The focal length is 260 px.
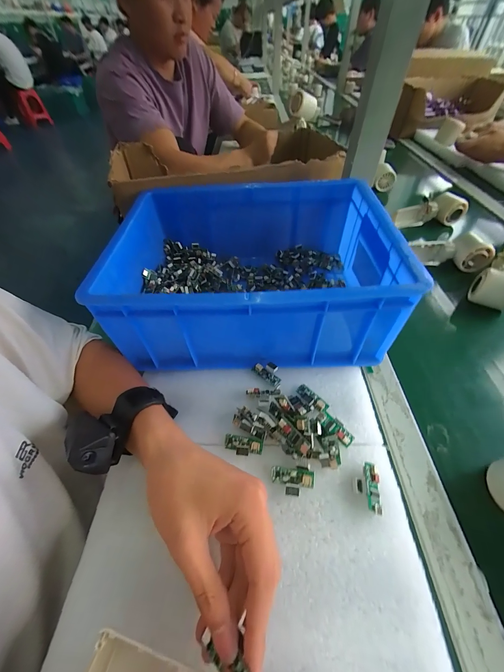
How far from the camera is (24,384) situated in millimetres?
232

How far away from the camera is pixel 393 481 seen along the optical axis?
24.5 centimetres

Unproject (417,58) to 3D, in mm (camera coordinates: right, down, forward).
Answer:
(726, -1222, 1168)

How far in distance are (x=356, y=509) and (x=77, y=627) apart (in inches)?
9.01

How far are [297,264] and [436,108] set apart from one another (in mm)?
1173

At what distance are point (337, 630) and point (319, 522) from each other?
0.062 meters

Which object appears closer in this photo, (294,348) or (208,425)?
(208,425)

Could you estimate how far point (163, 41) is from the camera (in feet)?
2.378

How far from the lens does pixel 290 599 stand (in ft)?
0.647

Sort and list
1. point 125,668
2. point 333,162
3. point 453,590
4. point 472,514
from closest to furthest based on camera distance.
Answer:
1. point 125,668
2. point 453,590
3. point 472,514
4. point 333,162

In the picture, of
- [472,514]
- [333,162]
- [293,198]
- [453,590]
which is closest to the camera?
[453,590]

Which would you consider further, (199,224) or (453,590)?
(199,224)

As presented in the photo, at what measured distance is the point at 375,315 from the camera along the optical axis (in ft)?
0.902

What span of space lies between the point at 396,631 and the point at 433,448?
6.84 inches

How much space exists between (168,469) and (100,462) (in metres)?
0.064

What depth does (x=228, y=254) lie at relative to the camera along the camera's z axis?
478 mm

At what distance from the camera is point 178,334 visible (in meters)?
0.290

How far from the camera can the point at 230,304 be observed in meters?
0.251

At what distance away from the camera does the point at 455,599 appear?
218mm

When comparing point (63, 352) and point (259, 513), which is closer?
point (259, 513)

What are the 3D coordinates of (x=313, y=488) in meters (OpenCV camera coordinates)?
(0.056, 0.140, 0.242)

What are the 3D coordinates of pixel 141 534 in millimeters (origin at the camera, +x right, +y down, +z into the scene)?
(-98, 175, 231)
